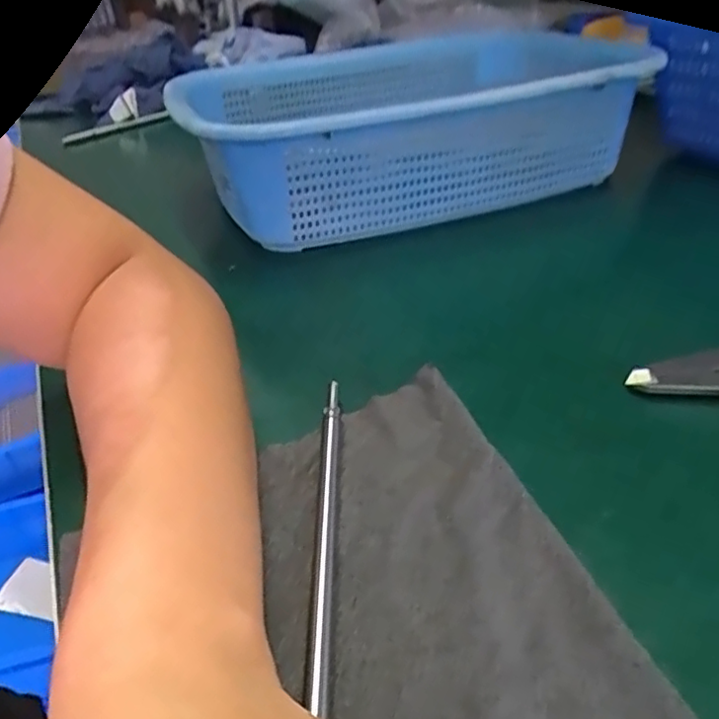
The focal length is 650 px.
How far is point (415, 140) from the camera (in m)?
0.408
